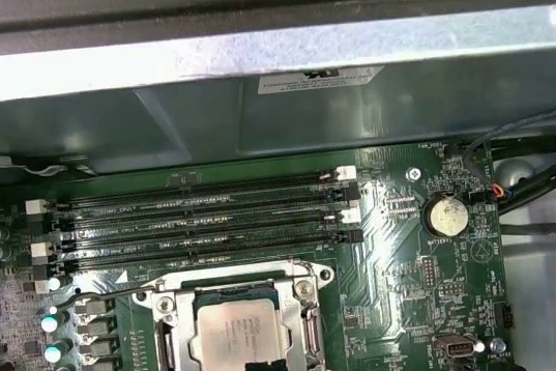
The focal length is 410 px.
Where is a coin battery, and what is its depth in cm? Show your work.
Location: (447, 216)
Edge pixels: (428, 201), (462, 231)
Apparent size = sqrt((462 - 428)^2 + (231 - 201)^2) = 45 px
Physical size: about 2.3 cm
Distance from the camera = focal length * physical size / apparent size = 410 * 2.3 / 45 = 21.0 cm
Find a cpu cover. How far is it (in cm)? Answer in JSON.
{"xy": [166, 345], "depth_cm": 20.5}
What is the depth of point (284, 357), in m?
0.20
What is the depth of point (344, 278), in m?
0.21
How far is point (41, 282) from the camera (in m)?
0.20
